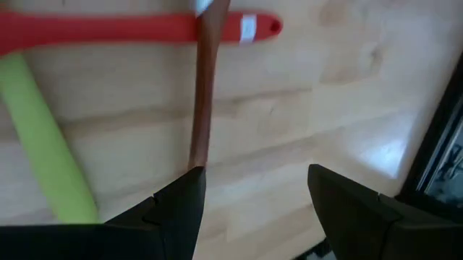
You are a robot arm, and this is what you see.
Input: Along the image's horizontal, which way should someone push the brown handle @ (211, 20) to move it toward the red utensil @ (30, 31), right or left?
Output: left
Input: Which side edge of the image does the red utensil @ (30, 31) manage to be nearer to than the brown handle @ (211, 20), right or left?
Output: left
